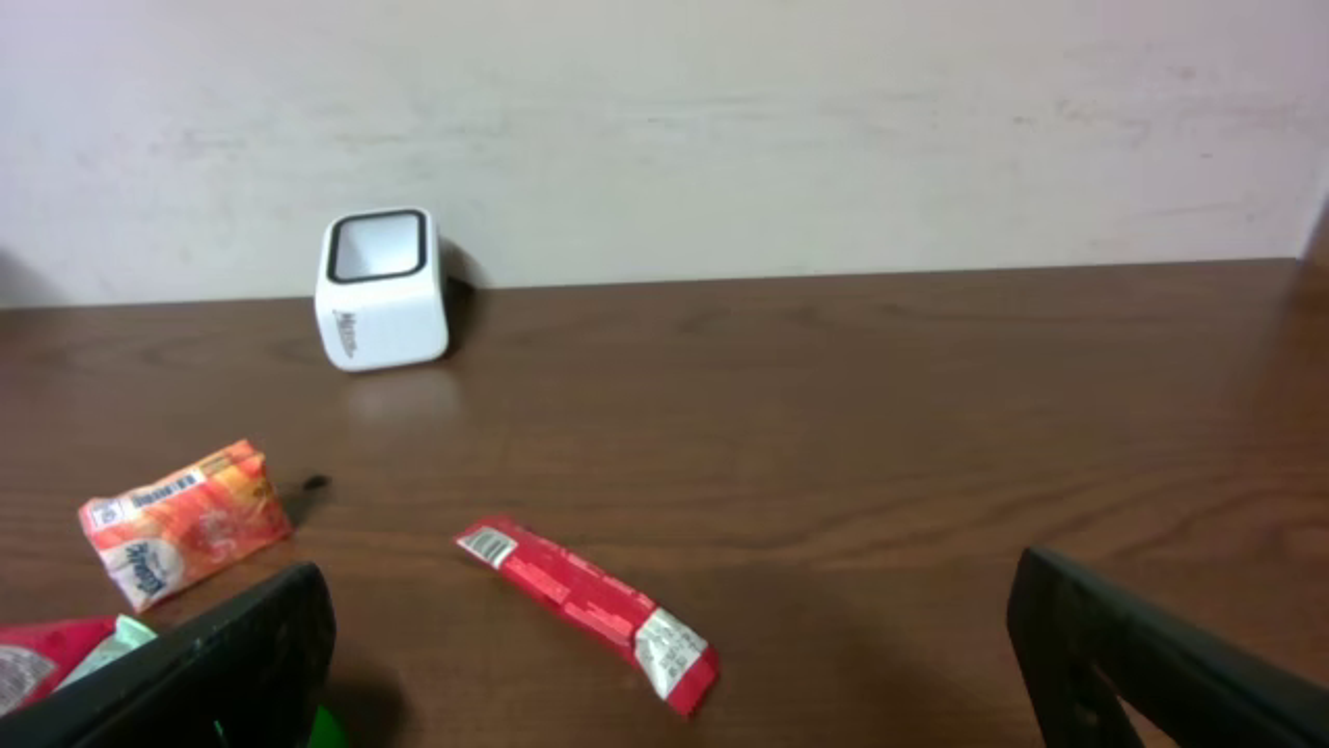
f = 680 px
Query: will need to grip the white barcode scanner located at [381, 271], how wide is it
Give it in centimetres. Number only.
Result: 8.7
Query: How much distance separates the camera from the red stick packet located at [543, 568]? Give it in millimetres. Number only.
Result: 302
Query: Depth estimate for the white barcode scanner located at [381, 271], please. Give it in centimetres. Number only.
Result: 49.8
